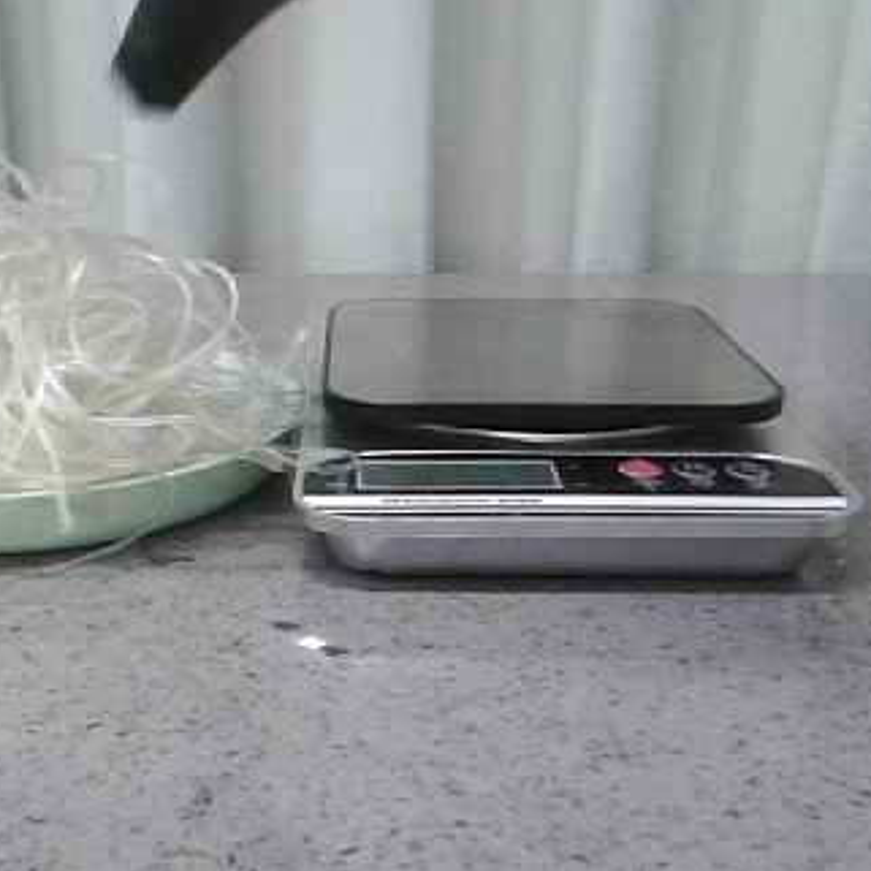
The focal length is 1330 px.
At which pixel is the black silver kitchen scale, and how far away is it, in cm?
(535, 435), 37.9 cm
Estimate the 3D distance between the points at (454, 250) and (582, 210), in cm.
9.8
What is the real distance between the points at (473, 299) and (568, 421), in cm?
49.4
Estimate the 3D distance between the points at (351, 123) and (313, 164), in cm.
3.6
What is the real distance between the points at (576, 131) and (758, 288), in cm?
14.9
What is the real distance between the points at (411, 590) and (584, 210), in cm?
47.8
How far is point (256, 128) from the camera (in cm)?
81.0
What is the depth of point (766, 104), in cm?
78.9
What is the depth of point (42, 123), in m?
0.80
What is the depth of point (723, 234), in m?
0.81
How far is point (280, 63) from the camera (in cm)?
79.5
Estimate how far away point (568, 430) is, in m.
0.38
